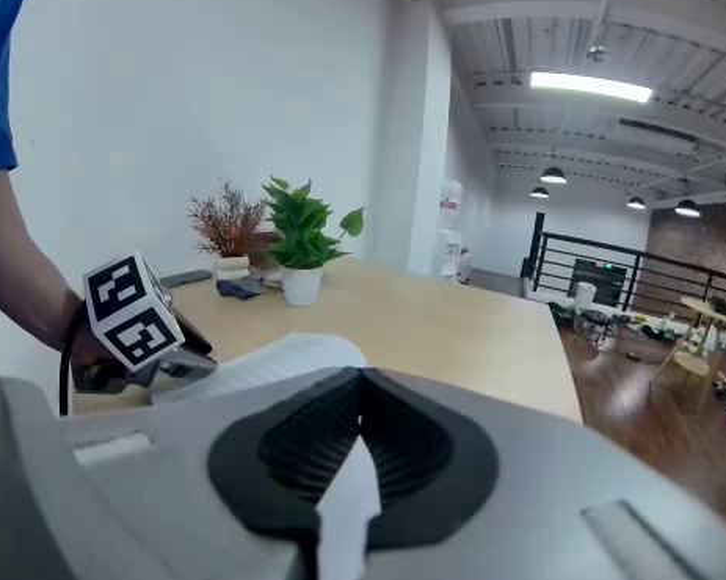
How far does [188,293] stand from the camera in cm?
54.0

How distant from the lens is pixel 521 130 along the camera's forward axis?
3.537 metres

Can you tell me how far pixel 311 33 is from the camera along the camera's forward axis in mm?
674

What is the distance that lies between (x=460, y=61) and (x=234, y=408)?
12.029 feet

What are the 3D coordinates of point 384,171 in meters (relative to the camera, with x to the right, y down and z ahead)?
(0.146, -0.776, 1.422)

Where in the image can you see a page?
(348, 518)

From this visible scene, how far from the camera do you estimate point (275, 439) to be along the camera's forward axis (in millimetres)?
67

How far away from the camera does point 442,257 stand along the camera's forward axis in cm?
207.4

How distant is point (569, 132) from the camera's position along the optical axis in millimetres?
2989

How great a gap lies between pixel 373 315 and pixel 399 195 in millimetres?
1123

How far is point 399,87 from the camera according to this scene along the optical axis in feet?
3.949

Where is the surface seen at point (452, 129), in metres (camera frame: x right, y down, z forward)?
(1.133, -1.976, 2.413)

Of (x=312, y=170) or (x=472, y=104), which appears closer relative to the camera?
(x=312, y=170)

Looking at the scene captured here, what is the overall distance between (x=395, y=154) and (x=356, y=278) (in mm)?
1019

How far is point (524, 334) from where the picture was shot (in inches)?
19.88

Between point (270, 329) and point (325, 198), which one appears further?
point (325, 198)

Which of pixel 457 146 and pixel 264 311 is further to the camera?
pixel 457 146

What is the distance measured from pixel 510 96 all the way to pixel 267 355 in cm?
408.1
